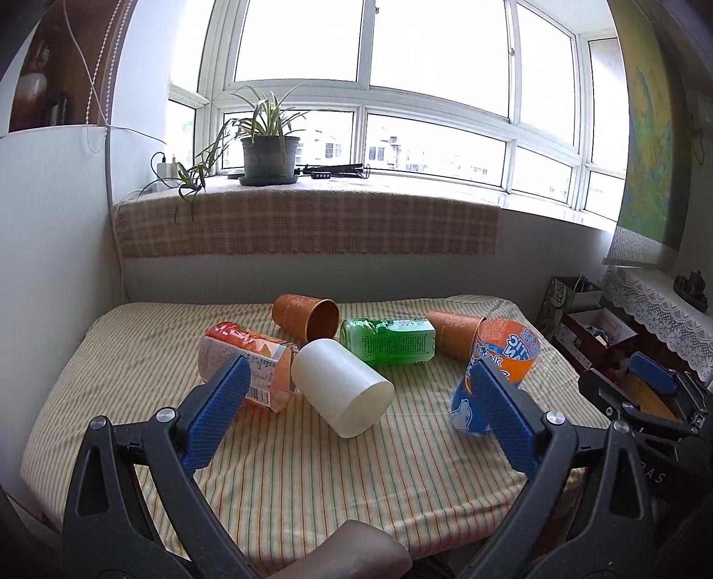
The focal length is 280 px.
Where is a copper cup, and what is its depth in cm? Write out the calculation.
Location: (305, 310)
Edge pixels: (301, 341), (308, 296)
Apparent span = sqrt((308 - 301)^2 + (341 - 296)^2) = 46 px
Physical span ≈ 6.3 cm
Distance from the camera = focal length * physical span / apparent span = 280 * 6.3 / 46 = 38.3 cm
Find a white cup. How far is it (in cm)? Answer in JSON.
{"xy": [350, 394], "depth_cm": 22.4}
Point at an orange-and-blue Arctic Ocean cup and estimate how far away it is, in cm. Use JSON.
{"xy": [511, 344], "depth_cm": 23.9}
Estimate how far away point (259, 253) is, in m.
0.538
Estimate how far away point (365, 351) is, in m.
0.316
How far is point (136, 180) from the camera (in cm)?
50.2
